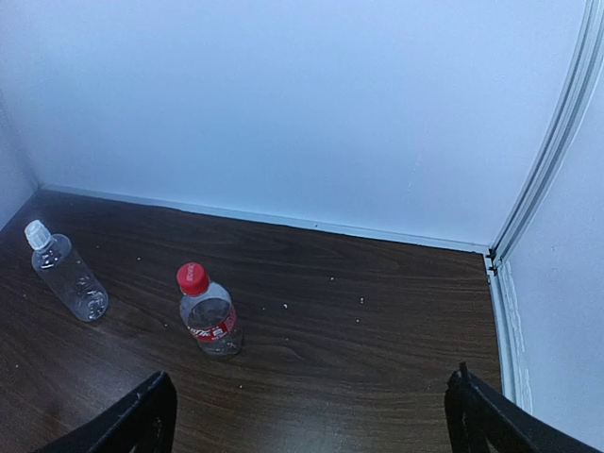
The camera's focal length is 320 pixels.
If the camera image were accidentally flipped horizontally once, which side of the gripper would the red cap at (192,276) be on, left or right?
right
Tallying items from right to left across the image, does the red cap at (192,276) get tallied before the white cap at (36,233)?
yes
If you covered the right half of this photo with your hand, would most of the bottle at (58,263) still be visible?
yes
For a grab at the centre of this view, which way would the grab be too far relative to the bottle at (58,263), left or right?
right
